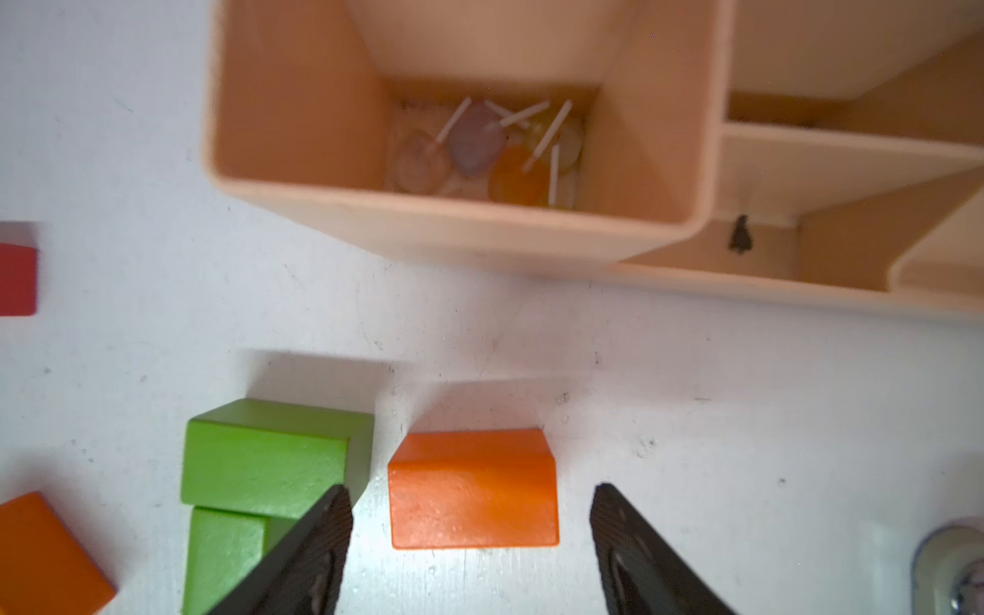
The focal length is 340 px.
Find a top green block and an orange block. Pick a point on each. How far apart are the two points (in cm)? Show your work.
Top green block: at (268, 453), depth ≈ 12.4 cm
Orange block: at (473, 483), depth ≈ 12.2 cm
Difference in the image plane ≈ 7.4 cm
Depth difference = 12.4 − 12.2 = 0.2 cm
Distance = √(difference in the image plane² + depth difference²) = √(7.4² + 0.2²) = 7.4 cm
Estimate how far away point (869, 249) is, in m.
0.102
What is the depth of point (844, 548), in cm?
14.3
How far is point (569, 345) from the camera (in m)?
0.148
